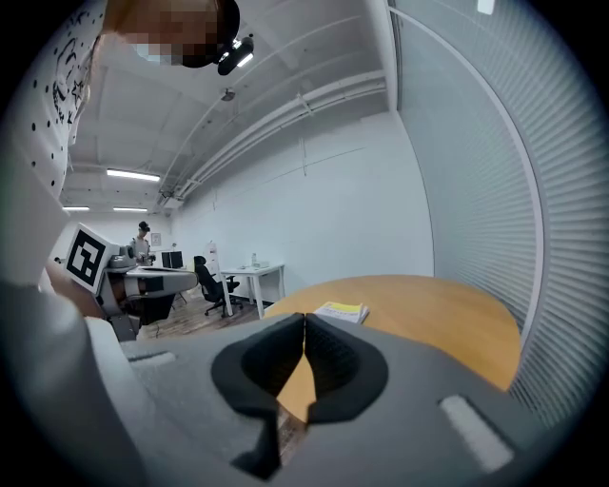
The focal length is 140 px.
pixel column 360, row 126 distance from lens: 1.60 m
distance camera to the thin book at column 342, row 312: 0.52 m
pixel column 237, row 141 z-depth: 1.94 m
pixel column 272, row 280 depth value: 2.34 m
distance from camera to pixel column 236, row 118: 1.99 m
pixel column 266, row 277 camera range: 2.40 m
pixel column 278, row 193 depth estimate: 2.26 m
